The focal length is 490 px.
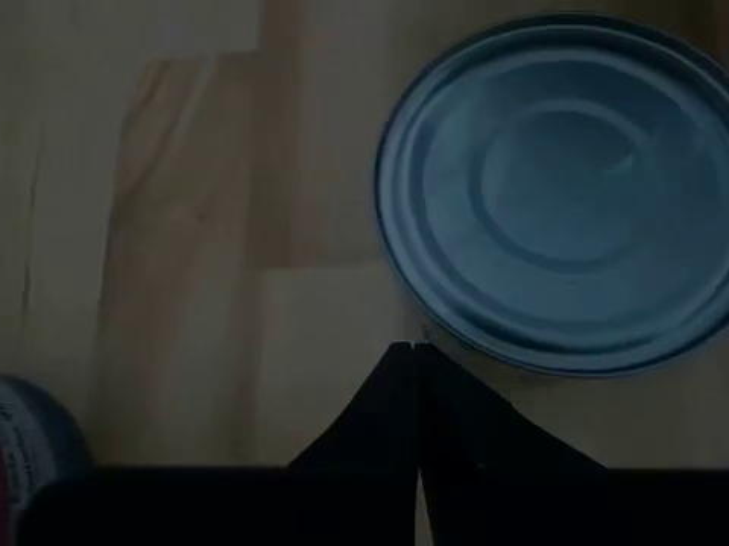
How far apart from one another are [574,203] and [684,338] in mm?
36

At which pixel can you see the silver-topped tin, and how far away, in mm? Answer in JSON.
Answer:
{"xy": [580, 191], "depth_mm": 111}

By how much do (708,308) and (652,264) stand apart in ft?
0.047

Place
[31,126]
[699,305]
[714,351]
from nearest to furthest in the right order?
[699,305]
[714,351]
[31,126]

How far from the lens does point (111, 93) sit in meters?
0.172

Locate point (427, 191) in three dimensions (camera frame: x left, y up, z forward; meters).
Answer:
(-0.015, 0.019, 0.115)

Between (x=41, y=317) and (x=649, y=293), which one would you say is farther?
(x=41, y=317)

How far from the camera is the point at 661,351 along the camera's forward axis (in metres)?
0.101

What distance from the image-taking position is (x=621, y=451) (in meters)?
0.120

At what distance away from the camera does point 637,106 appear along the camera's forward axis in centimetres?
11.2

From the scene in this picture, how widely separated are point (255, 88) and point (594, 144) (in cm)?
10.8

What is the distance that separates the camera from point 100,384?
0.143m

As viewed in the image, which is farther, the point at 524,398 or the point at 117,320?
the point at 117,320

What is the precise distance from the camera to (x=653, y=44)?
0.362ft

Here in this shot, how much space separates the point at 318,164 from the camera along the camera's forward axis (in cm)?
15.3

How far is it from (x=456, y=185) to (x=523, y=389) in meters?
0.056

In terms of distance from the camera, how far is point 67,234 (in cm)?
15.8

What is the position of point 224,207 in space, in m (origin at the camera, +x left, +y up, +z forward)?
(0.044, 0.021, 0.153)
